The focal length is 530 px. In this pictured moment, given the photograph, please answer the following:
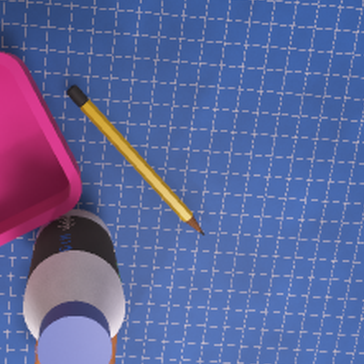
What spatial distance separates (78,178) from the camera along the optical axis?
0.280 metres

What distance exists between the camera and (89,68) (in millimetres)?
298

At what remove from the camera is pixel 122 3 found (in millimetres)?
294

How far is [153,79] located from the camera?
0.307 meters

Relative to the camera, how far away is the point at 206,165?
326 millimetres

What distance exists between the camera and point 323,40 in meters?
0.322

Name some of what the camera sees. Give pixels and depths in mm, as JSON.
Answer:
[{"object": "bottle", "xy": [74, 297], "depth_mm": 220}, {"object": "pencil", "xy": [132, 157], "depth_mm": 308}]

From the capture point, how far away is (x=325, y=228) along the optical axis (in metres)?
0.351
